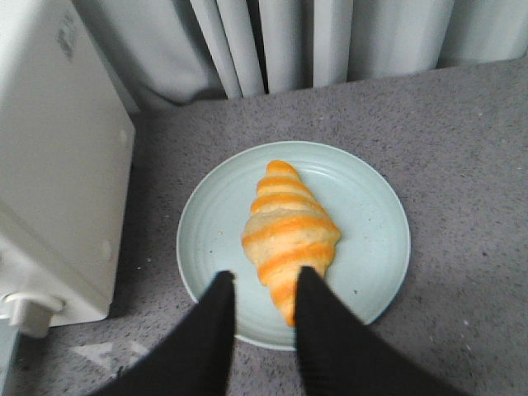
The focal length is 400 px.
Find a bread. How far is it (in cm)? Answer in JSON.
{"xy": [290, 234], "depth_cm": 32.4}
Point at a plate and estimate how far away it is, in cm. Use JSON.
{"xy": [365, 275], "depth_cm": 34.0}
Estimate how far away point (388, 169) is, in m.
0.410
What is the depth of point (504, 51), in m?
0.500
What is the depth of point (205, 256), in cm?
36.3
